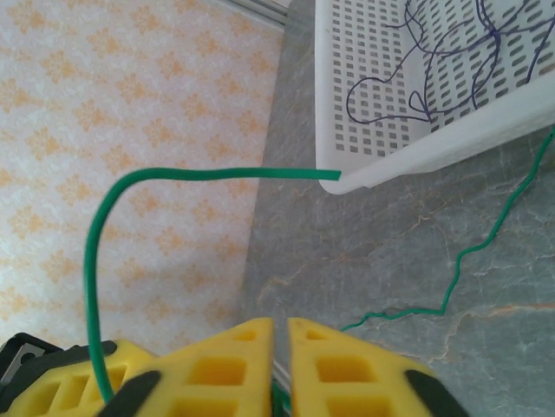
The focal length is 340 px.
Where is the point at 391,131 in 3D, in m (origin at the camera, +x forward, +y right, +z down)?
(0.329, 0.107, -0.072)

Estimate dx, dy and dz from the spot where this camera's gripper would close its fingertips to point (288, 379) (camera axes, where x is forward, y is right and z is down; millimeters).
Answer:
(394, 10, 215)

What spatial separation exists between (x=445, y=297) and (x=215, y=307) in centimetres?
55.6

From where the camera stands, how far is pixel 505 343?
0.239 meters

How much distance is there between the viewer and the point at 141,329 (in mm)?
678

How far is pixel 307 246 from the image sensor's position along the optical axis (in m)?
0.506

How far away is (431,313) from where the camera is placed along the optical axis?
0.297 meters

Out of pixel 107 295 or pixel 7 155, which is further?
pixel 107 295

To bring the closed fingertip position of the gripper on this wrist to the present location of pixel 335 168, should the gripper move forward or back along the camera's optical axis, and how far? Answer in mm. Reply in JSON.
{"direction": "forward", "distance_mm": 205}

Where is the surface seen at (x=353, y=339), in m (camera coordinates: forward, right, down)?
(0.077, 0.017, 0.030)

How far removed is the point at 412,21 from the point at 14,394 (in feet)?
1.429

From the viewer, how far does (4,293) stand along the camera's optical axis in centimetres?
58.0

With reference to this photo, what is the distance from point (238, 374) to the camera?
71 millimetres

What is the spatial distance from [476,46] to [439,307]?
22.8 cm

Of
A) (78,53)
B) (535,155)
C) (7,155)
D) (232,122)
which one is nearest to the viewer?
(535,155)

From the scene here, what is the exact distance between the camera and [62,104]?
612 mm

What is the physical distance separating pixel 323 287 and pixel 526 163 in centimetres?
27.7

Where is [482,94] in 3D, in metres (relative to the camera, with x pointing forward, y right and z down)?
(0.280, 0.168, -0.093)

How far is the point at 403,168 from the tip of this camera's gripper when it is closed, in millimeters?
154

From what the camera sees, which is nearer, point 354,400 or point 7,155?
point 354,400

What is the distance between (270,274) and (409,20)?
1.401ft

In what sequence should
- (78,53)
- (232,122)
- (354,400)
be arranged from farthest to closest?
(232,122) > (78,53) > (354,400)

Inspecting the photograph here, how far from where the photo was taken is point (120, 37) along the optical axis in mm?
650

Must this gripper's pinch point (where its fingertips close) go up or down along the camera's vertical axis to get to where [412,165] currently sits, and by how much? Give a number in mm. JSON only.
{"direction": "up", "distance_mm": 60}

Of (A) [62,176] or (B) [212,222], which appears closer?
(A) [62,176]

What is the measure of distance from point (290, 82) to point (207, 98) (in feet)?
0.607

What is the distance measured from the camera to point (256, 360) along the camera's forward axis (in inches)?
2.69
